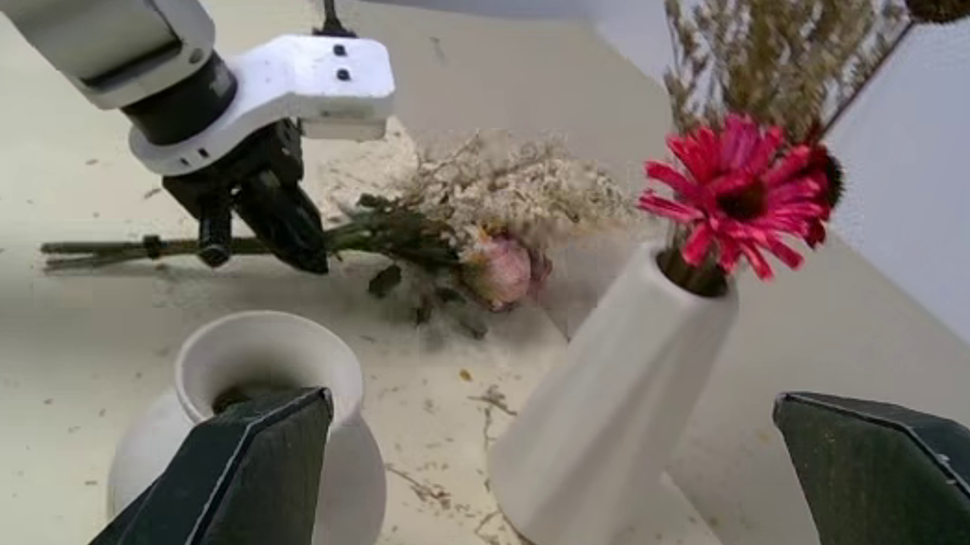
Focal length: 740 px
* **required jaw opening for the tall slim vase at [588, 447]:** 2.4 inches
